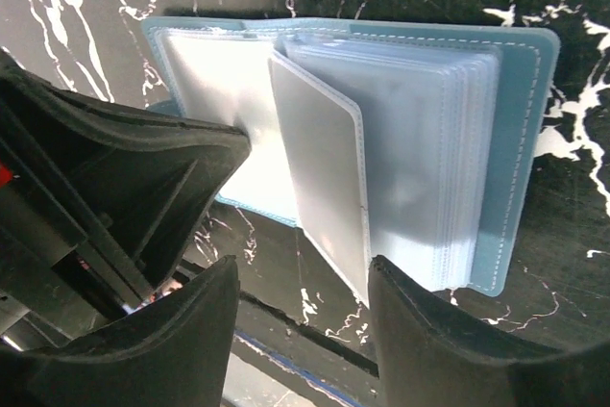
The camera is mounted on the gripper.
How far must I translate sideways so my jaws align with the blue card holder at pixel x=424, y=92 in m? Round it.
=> right 0.04
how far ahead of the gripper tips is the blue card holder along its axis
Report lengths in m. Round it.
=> 0.02
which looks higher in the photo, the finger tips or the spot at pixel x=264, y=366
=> the finger tips
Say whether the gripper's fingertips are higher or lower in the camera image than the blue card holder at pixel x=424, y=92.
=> lower
